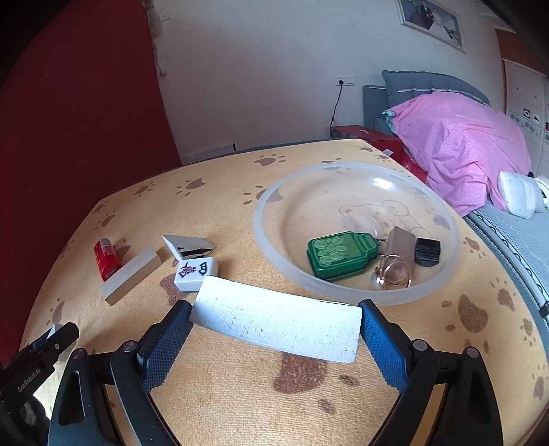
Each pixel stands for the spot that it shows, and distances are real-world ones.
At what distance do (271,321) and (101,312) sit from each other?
0.23 metres

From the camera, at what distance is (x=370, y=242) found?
18.1 centimetres

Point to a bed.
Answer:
(463, 137)

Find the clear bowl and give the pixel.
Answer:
[343,172]

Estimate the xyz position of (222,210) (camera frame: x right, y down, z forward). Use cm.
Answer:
(-7.5, -4.4, 28.7)

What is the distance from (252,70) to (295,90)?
357mm

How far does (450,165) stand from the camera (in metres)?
0.76

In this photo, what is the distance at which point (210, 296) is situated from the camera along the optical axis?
110mm

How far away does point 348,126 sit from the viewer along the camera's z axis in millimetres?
1388

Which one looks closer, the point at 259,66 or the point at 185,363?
the point at 185,363

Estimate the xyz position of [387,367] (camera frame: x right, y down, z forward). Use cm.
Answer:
(4.6, 5.1, 6.7)

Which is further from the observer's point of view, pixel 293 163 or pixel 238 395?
pixel 293 163

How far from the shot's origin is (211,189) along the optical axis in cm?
34.2

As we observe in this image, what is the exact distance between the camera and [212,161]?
0.45m

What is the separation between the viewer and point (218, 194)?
32.6cm

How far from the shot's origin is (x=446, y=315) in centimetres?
13.3

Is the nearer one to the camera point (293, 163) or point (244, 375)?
point (244, 375)

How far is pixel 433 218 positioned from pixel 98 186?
2.765ft

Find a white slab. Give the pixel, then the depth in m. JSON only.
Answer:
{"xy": [275, 324], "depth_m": 0.099}

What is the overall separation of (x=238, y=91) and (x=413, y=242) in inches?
61.46
